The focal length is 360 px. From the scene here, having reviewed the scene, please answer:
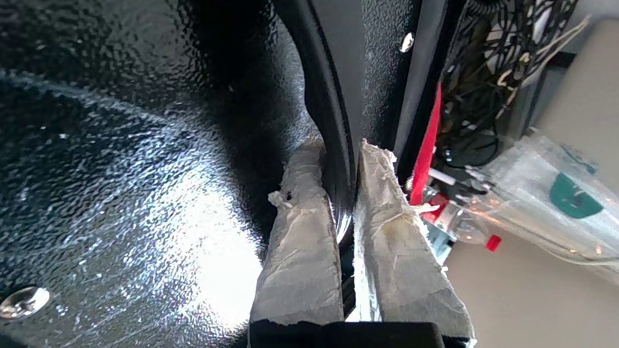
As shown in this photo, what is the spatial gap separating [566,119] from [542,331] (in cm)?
42.2

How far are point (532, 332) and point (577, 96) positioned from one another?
48.5 cm

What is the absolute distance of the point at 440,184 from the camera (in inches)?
26.03

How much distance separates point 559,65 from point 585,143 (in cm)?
21.8

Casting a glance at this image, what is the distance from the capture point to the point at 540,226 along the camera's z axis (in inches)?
21.78

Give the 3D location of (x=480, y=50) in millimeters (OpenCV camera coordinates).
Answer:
(310, -224, 646)

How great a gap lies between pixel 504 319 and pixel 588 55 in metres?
0.584

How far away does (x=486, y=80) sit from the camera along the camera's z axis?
26.57 inches

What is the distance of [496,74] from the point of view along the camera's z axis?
0.664 m

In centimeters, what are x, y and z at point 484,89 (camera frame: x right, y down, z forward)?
(34.4, -16.7, 70.0)

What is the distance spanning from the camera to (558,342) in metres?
0.610

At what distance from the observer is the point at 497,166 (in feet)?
1.924

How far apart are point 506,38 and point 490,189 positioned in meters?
0.271

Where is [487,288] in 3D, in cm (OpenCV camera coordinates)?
(34.6, 22.2, 69.3)

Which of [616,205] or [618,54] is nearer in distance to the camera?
[616,205]

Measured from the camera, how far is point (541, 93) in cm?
80.8

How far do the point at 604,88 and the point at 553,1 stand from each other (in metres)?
0.260

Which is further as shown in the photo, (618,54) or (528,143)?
(618,54)

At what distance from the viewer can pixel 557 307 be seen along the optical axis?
623mm

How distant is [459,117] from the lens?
2.430 feet
